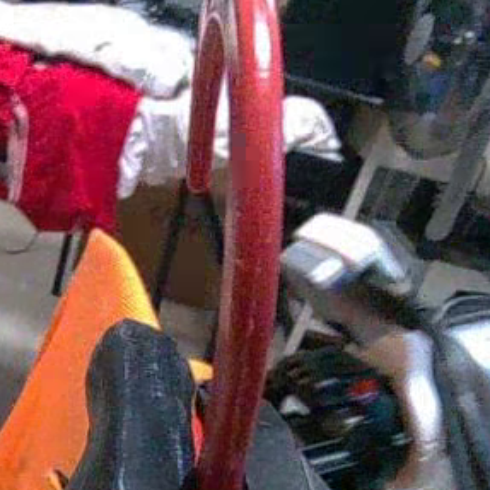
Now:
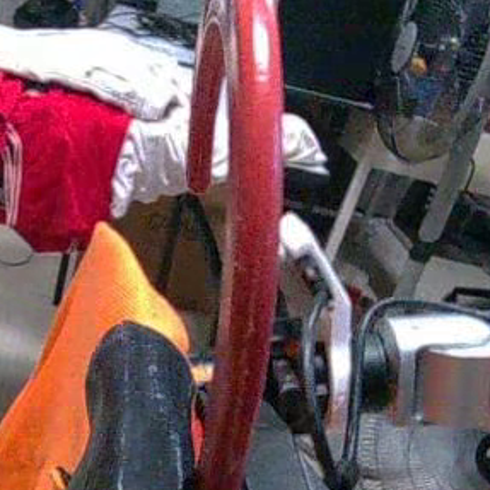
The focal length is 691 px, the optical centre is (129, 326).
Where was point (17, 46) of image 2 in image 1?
[25, 19]
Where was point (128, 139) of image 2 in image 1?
[138, 116]
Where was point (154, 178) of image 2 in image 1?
[163, 159]
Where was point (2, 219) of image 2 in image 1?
[5, 196]
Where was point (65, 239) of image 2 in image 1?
[69, 219]
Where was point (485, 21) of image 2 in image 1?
out of view
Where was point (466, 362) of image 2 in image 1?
moved
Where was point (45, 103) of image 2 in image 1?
[52, 76]
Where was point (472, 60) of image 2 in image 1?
[488, 54]
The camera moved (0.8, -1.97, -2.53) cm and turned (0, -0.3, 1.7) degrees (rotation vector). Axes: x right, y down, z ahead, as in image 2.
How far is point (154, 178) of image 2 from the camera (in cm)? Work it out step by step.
In image 1: (163, 159)
Lens distortion: small
With the camera's turn undone = (163, 159) rotated by (0, 0.3, -1.7) degrees = (162, 158)
Shift in y = 158 - 178 = -20 px
Pixels from centre = 158 - 326 = -168 px
Depth = (focal length × move down - pixels from centre × move ahead) / shift = (691 × (-1.97) - (-168) × (-2.53)) / (-20) = (-1361.27 - 425.04) / (-20) = -1786.31 / (-20) = 89.3 cm
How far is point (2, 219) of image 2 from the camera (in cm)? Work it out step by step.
In image 1: (5, 196)
Lens distortion: small
With the camera's turn undone = (5, 196) rotated by (0, 0.3, -1.7) degrees = (5, 200)
Shift in y = 200 - 219 = -19 px
Pixels from centre = 200 - 326 = -126 px
Depth = (focal length × move down - pixels from centre × move ahead) / shift = (691 × (-1.97) - (-126) × (-2.53)) / (-19) = (-1361.27 - 318.78) / (-19) = -1680.05 / (-19) = 88.4 cm
